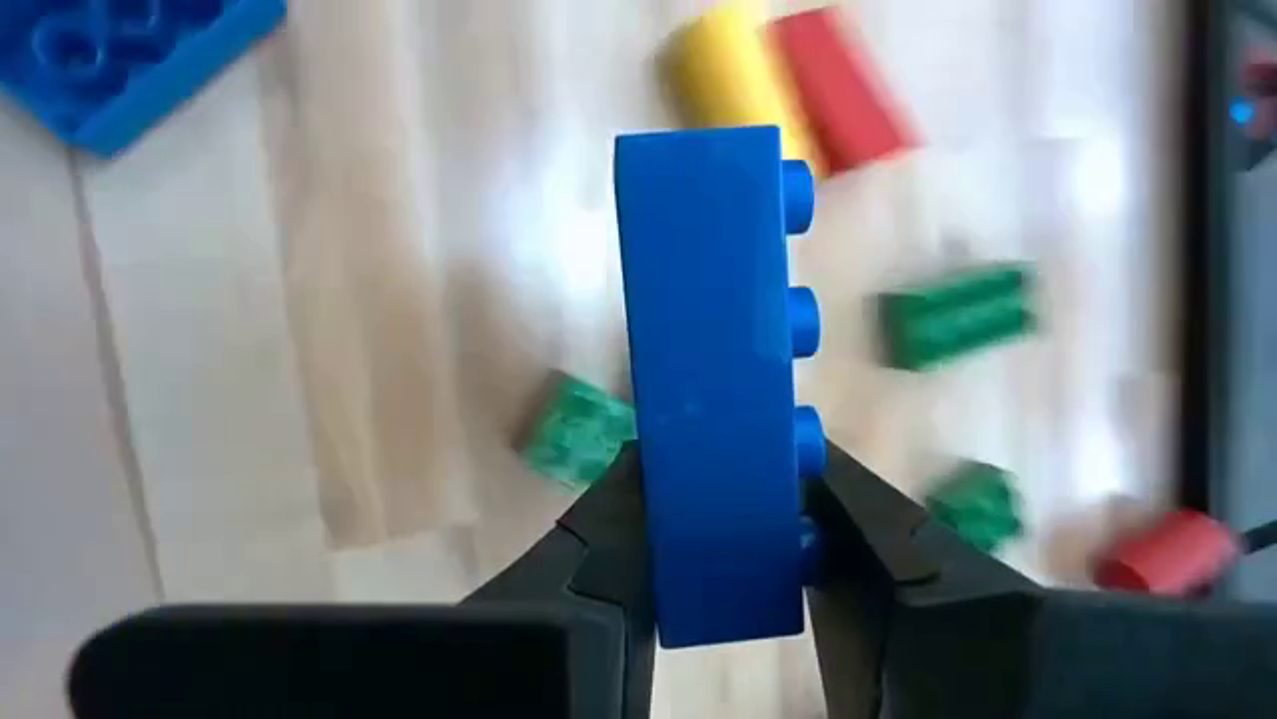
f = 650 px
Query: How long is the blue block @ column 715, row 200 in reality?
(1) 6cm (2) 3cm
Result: 1
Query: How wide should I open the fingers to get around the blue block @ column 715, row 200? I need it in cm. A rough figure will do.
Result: 2cm
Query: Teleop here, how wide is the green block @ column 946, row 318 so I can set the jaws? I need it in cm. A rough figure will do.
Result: 3cm
